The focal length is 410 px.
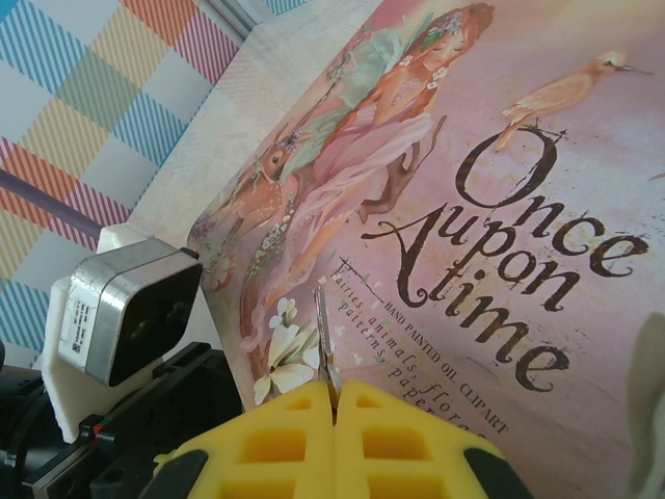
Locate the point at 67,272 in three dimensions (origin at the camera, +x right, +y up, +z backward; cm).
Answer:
(-41.6, -3.5, -64.5)

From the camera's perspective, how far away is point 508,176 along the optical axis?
0.11 m

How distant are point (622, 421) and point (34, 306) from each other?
29.65 inches

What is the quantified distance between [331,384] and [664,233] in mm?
74

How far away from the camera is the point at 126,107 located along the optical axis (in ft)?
2.14

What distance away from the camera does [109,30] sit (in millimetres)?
618

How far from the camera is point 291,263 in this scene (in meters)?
0.16

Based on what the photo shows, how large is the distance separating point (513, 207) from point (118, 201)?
0.69 meters

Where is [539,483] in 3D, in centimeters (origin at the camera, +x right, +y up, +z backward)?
(3.9, -4.3, -7.4)

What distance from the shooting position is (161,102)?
0.69 meters

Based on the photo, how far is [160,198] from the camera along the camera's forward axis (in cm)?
56.8

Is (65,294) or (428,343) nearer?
(428,343)

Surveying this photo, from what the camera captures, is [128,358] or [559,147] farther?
[128,358]

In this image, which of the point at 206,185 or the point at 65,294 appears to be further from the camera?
the point at 206,185

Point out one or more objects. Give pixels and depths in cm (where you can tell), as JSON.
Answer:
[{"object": "tin lid", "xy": [499, 208], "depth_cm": 10.8}, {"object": "key", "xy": [324, 339]}]

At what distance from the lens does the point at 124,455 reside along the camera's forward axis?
0.467ft

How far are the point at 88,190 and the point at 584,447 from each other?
2.368ft

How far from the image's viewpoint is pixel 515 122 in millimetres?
119
